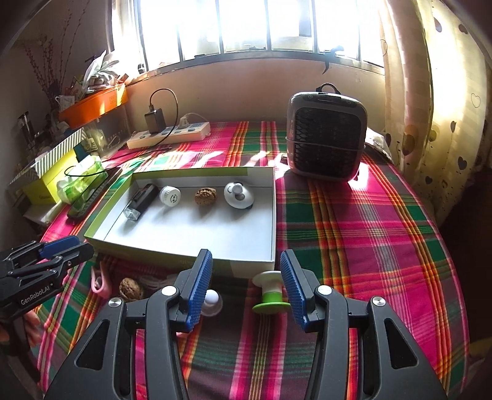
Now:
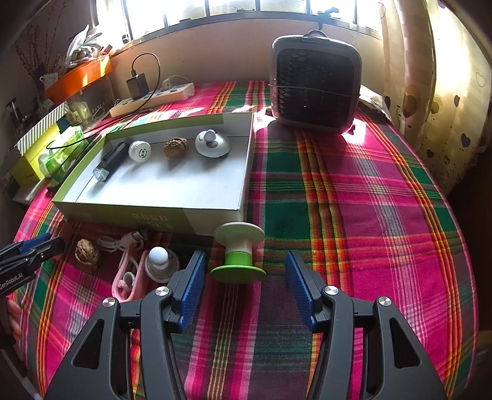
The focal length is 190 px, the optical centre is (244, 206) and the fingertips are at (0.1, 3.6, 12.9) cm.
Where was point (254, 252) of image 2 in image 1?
[283, 291]
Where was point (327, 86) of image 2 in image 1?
[337, 142]
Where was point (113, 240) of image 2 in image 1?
[157, 279]
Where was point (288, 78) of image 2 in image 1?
[304, 135]
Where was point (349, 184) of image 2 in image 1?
[353, 230]
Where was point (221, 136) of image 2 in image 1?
[246, 188]
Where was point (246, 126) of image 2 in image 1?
[267, 179]
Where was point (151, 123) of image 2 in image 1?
[179, 170]
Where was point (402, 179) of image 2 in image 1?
[398, 220]
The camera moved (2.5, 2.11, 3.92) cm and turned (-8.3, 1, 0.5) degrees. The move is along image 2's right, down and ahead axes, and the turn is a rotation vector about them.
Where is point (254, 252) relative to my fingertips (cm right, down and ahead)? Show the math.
Match in image 1: (283, 291)
Lens distortion: too large to triangulate
Estimated depth ~ 13.4 cm
Right of the camera = (x - centre x) * depth / focal length = (254 - 244) * 13.4 / 190 = 0.7 cm
Down from the camera = (y - centre y) * depth / focal length = (252 - 206) * 13.4 / 190 = 3.2 cm
From the fingertips = (right, down, depth) - fingertips = (0.7, 3.2, 13.4) - (0.1, 3.6, 12.9) = (0.6, -0.4, 0.5) cm
Would closing now pinch that exact spot? maybe
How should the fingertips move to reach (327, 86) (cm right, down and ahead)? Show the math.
Match in image 1: (337, 142)
Lens distortion: too large to triangulate
Estimated depth ~ 17.4 cm
Right of the camera ~ 9.7 cm
Down from the camera ~ -14.0 cm
From the fingertips = (right, down, depth) - fingertips = (9.7, -14.0, 17.4) - (0.1, 3.6, 12.9) = (9.6, -17.6, 4.5) cm
Would closing now pinch that exact spot? no
